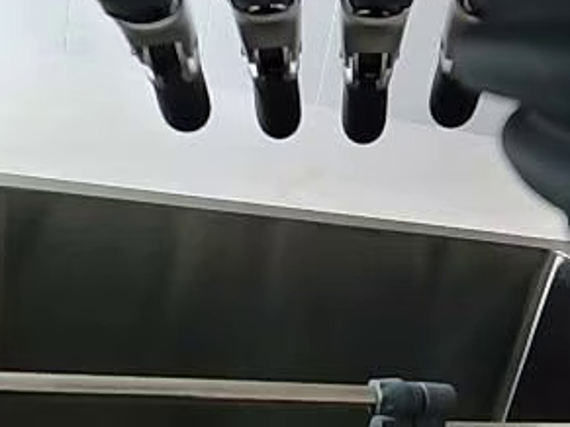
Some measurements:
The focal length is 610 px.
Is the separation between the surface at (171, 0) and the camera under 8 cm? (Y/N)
N
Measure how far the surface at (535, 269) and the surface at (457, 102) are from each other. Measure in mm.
Roughly 368 mm in a straight line.
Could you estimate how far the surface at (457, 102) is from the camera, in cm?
I'd estimate 17.6 cm.
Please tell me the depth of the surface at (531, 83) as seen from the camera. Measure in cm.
I'd say 6.5 cm.
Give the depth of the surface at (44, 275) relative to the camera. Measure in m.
Looks like 0.397 m.
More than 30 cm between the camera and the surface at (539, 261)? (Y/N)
Y
